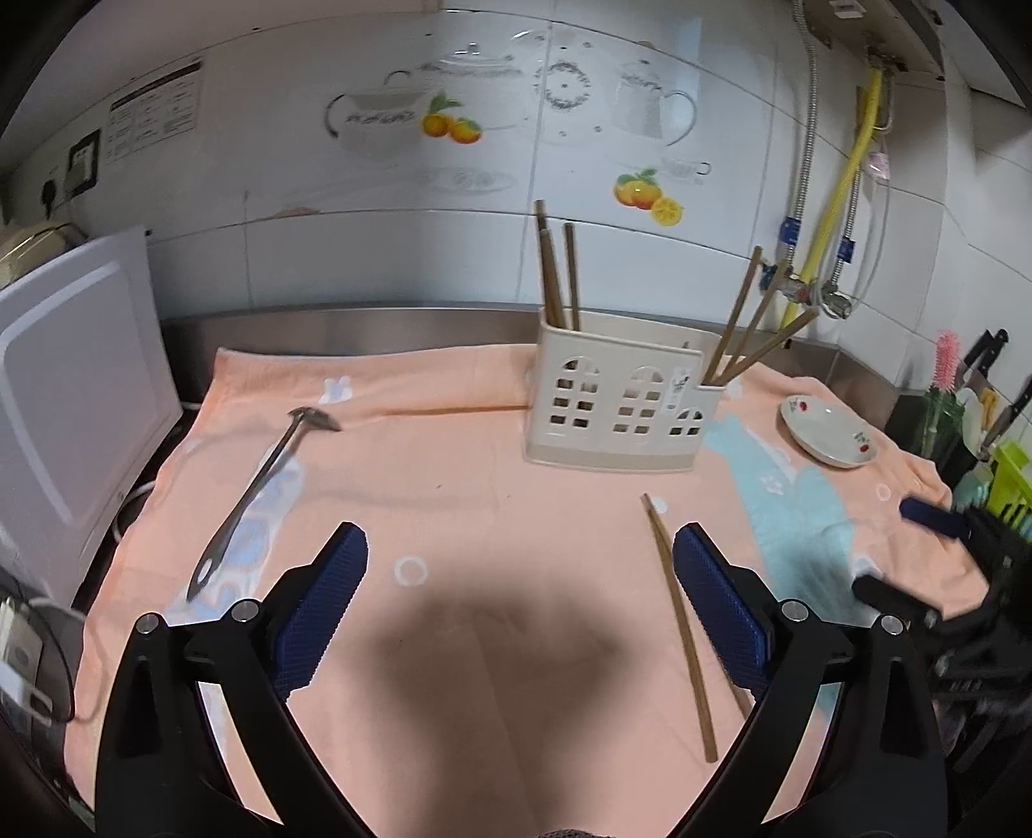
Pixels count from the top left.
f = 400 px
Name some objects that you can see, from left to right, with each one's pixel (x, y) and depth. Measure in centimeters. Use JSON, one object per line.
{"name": "metal ladle", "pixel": [213, 556], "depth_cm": 23.2}
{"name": "pink tablecloth", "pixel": [507, 660], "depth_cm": 22.2}
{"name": "wooden chopstick", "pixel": [555, 314], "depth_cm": 31.6}
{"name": "white plastic utensil holder", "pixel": [616, 393], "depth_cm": 35.2}
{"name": "wooden chopstick", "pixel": [664, 541], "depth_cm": 31.8}
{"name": "white floral plate", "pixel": [834, 436], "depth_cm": 49.3}

